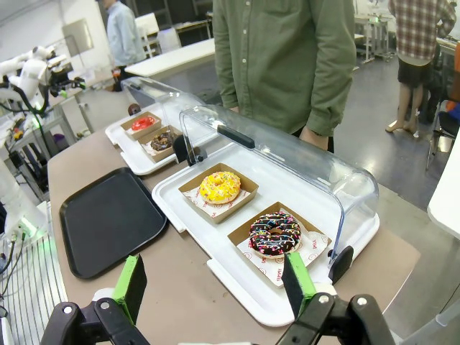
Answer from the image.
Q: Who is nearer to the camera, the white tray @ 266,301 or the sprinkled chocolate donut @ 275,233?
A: white tray
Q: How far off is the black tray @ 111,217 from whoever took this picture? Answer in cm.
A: 60.8
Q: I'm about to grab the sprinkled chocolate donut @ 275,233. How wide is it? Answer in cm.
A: 9.0
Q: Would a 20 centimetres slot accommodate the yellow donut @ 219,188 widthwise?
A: yep
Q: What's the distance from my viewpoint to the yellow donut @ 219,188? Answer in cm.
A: 56.6
